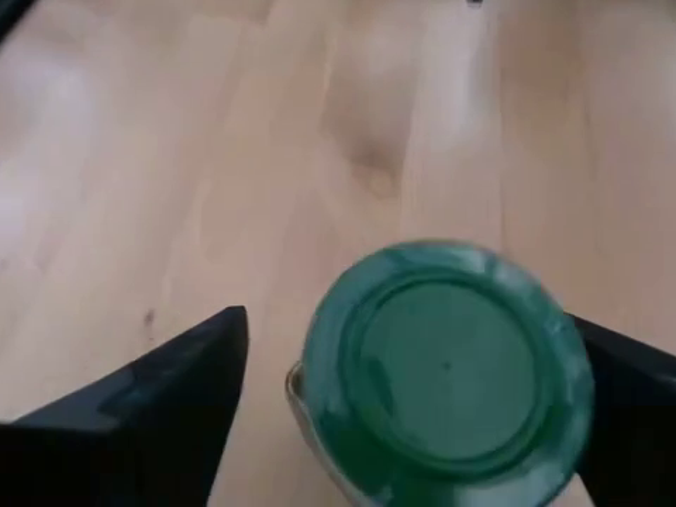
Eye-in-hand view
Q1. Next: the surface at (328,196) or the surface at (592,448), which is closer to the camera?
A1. the surface at (592,448)

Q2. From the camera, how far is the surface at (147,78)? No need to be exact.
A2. about 247 mm

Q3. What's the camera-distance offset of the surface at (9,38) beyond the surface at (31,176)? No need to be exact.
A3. about 45 mm

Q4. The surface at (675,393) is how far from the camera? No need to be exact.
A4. about 64 mm

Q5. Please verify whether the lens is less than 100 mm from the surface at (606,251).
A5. no

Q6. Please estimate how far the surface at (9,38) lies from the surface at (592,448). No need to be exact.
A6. about 334 mm

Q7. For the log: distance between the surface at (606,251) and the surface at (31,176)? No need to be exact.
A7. about 268 mm

